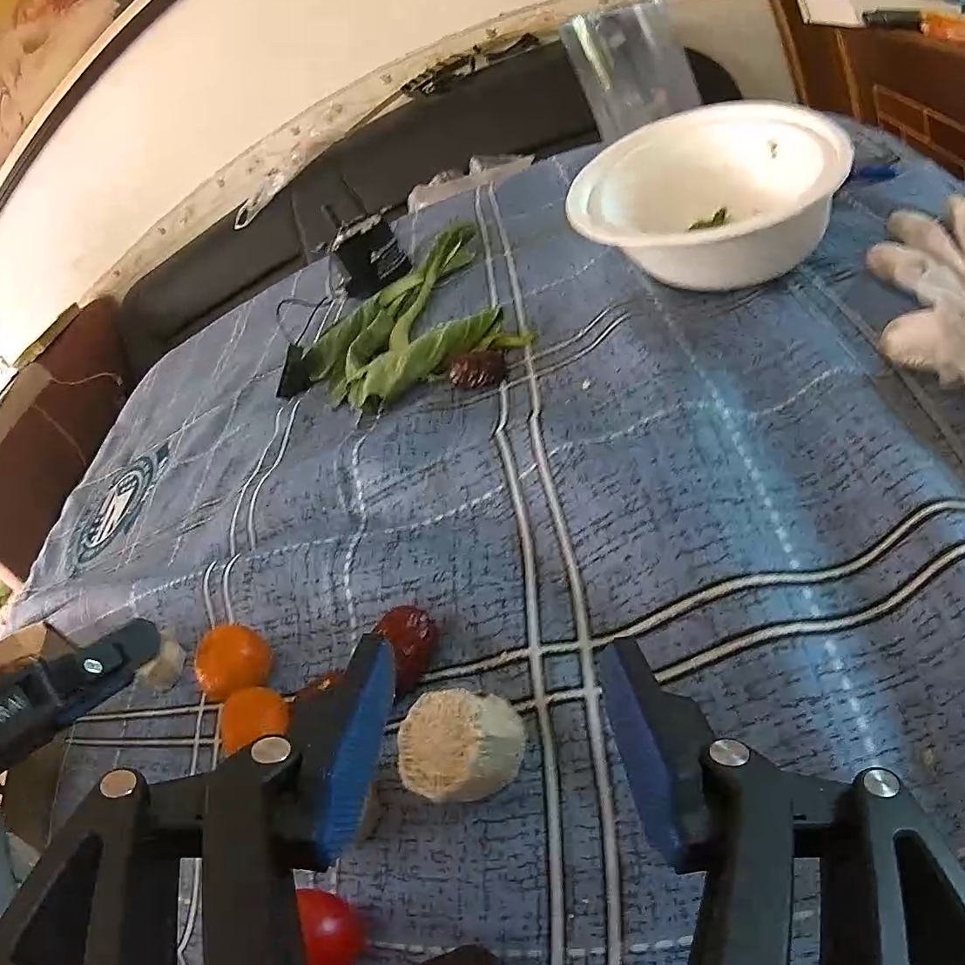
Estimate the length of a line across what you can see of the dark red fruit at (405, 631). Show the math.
Real span ≈ 2.3 cm
Endpoints: (397, 607), (421, 675)
Apparent span = √((421 − 397)² + (675 − 607)²) = 72 px
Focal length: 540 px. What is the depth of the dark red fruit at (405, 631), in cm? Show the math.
Depth = focal length × real span / apparent span = 540 × 2.3 / 72 = 17.2 cm
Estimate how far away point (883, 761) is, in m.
0.09
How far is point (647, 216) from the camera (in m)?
0.25
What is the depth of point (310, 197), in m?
1.08
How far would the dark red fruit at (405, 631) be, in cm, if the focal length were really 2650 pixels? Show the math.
Depth = focal length × real span / apparent span = 2650 × 2.3 / 72 = 84.7 cm
